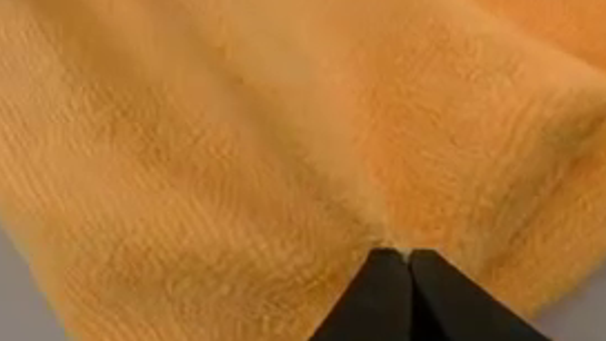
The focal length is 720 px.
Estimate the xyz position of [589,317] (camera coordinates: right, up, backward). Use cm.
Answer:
(5.4, -2.8, -13.5)

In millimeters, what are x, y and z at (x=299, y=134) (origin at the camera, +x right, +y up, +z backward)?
(0, 7, -135)

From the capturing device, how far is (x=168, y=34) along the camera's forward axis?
149 mm

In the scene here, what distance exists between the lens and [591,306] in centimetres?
13.5

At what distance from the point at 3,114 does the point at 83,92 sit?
17mm

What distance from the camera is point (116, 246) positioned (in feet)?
0.451

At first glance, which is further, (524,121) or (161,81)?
(161,81)

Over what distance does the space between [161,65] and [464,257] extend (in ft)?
0.234

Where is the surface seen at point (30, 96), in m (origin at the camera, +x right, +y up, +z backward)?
(-0.055, 0.015, -0.151)

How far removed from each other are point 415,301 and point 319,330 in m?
0.014

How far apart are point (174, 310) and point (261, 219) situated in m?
0.023

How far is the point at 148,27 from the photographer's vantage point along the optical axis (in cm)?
15.1

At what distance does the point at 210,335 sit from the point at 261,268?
0.016m

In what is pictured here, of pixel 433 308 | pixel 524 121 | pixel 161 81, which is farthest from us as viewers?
pixel 161 81

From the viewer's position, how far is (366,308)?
0.272 feet

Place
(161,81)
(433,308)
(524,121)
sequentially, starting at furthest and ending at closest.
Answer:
(161,81) → (524,121) → (433,308)

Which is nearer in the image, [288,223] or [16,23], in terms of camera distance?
[288,223]

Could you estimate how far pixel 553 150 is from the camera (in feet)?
0.415

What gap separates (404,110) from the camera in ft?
0.433

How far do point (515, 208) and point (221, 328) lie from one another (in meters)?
0.057

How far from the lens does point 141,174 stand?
0.467 ft

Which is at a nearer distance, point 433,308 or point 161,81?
point 433,308

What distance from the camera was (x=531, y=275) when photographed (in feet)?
0.432
